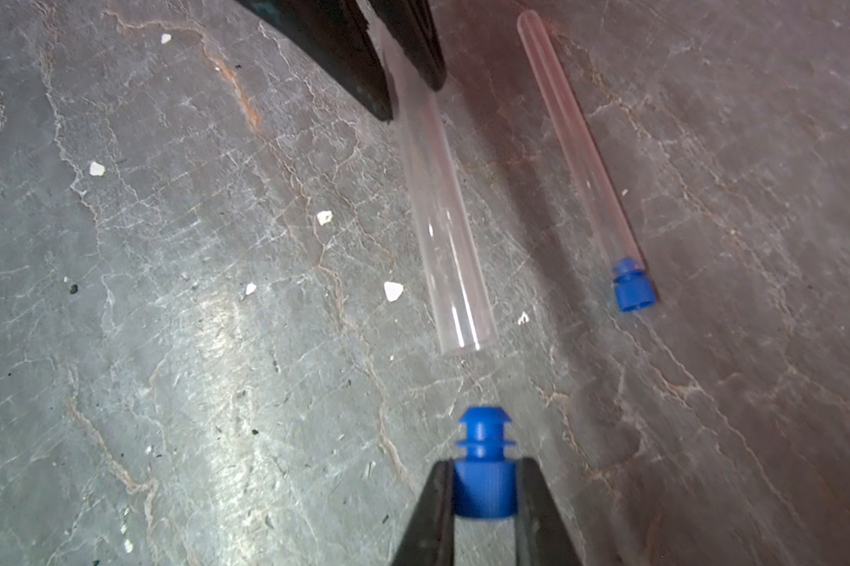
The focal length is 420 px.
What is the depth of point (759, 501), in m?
0.16
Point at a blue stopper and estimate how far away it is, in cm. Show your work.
Position in the image: (484, 467)
Opposite edges: (455, 463), (513, 463)
Size in the image = 513 - 455 = 58 px
Physical size ≈ 1.2 cm
Depth = focal length · physical size / size in the image = 420 · 1.2 / 58 = 8.7 cm
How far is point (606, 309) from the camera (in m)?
0.19
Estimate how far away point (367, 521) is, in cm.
15.8
